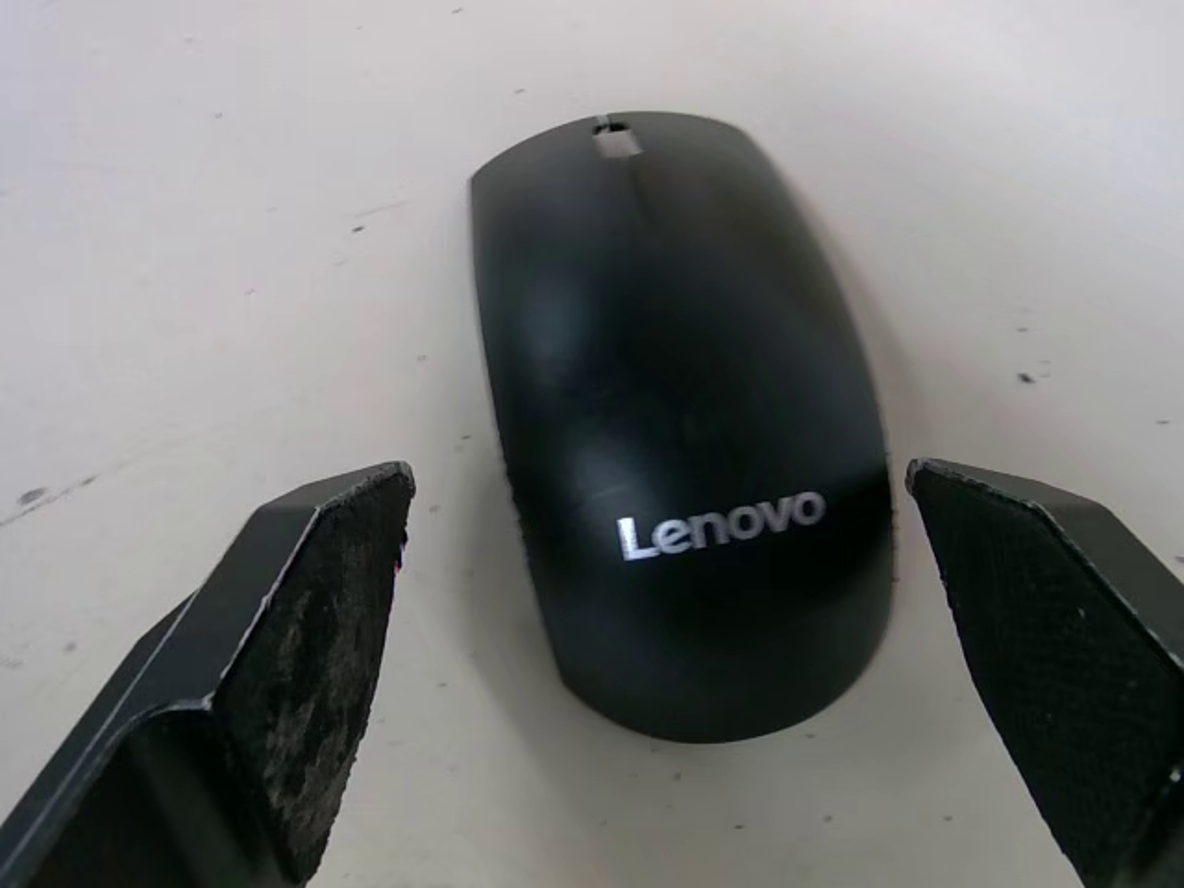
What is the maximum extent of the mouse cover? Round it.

Maybe 10 centimeters.

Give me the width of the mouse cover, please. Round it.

roughly 6 centimeters

